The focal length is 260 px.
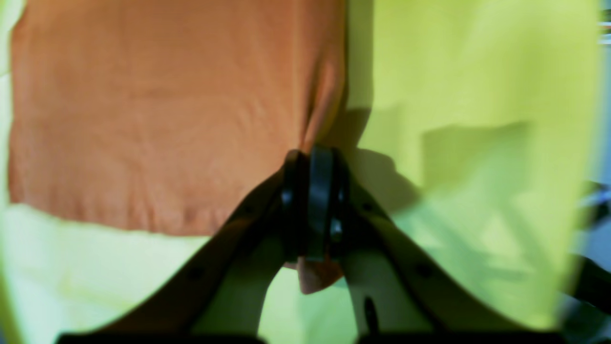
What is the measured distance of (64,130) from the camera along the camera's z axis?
0.218 meters

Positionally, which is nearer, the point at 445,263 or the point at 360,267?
the point at 360,267

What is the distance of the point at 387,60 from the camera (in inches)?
5.03

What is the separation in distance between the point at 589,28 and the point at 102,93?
0.950 ft

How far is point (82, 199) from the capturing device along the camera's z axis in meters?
0.228

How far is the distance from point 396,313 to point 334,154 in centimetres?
5.5

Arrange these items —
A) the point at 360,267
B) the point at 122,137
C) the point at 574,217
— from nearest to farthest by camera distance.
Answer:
1. the point at 360,267
2. the point at 574,217
3. the point at 122,137

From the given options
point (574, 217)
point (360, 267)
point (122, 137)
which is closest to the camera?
point (360, 267)

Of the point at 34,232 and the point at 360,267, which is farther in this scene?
the point at 34,232

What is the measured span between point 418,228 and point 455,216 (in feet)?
0.063

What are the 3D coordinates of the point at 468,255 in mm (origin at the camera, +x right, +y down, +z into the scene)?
(83, 43, 136)

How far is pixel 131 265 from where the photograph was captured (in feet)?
0.741

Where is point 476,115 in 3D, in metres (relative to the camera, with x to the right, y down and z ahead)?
(0.078, -0.028, 0.121)

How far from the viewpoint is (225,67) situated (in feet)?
0.541

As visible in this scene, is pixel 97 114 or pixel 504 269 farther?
pixel 97 114

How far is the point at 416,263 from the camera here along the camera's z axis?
6.3cm

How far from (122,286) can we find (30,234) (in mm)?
138

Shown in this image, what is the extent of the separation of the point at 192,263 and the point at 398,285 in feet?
0.164

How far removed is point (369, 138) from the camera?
139mm

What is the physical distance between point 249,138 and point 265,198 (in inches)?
2.93

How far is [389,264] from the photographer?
64 mm

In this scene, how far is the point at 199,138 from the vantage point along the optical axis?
17.7 centimetres

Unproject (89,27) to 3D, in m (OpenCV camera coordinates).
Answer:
(-0.164, -0.109, 0.189)
